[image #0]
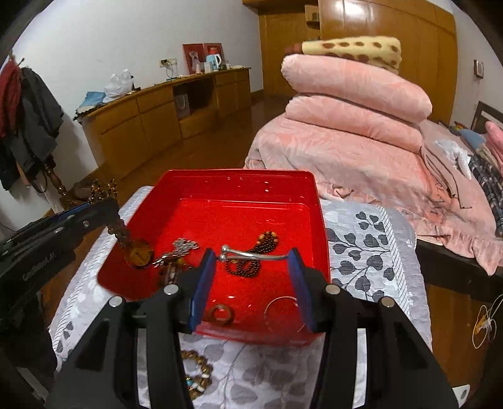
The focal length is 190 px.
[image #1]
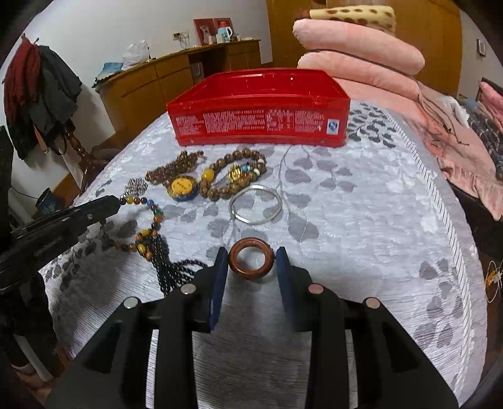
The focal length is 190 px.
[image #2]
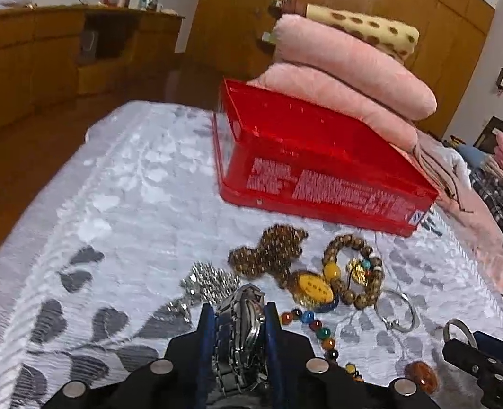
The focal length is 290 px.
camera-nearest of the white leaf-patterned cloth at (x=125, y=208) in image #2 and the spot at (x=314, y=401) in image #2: the spot at (x=314, y=401) in image #2
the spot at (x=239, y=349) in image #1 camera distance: 0.098 m
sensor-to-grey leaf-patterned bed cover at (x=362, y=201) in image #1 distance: 0.165 m
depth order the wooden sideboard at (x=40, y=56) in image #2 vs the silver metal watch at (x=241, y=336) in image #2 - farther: the wooden sideboard
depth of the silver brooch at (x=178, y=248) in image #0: 0.253 m
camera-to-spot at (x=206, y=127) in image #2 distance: 0.389 m
